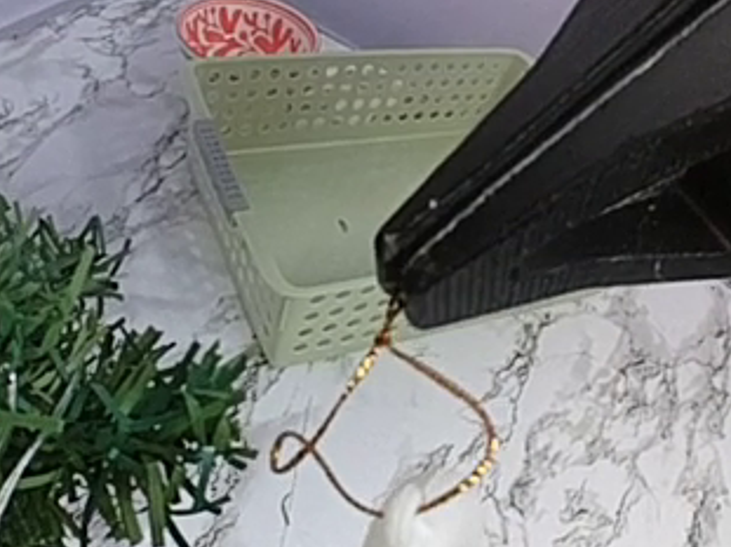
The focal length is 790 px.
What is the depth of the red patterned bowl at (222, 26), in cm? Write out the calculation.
True size ≈ 10.8 cm
Opposite edges: (179, 29), (310, 23)
Size in the image = sqrt((310 - 179)^2 + (29 - 23)^2) = 131 px
Distance = focal length * true size / size in the image = 790 * 10.8 / 131 = 65.1 cm
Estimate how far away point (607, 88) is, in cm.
9.9
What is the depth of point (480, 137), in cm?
10.3
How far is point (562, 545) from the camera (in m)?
0.422
